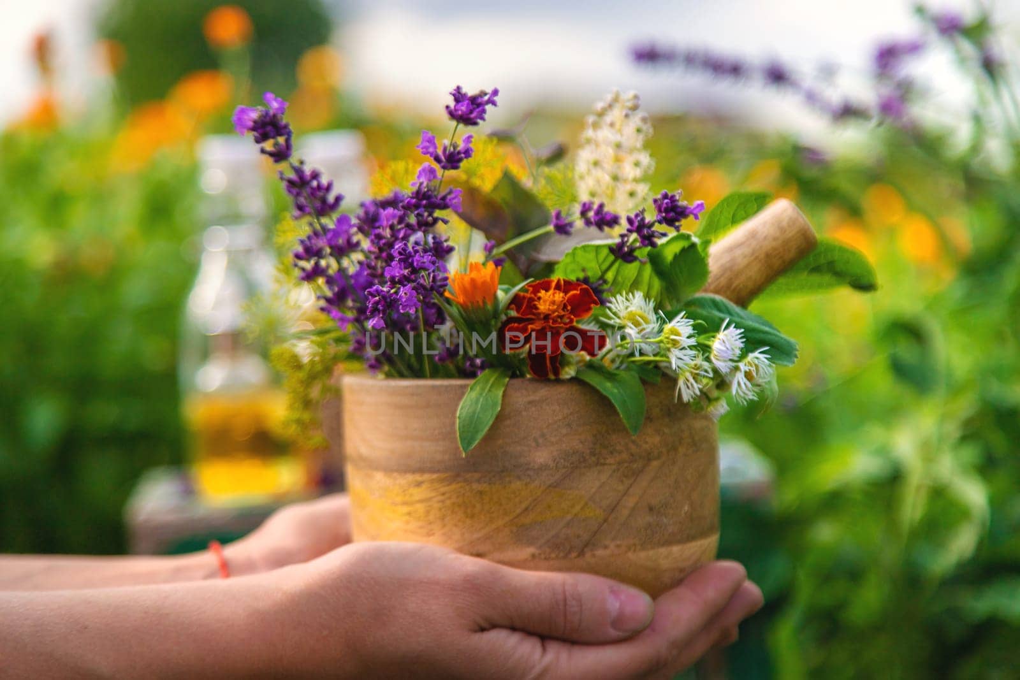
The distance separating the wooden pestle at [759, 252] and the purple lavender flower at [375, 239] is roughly 0.135 m.
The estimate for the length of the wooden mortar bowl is 0.124 m.
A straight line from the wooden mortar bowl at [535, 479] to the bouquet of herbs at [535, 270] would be 0.076 m long.
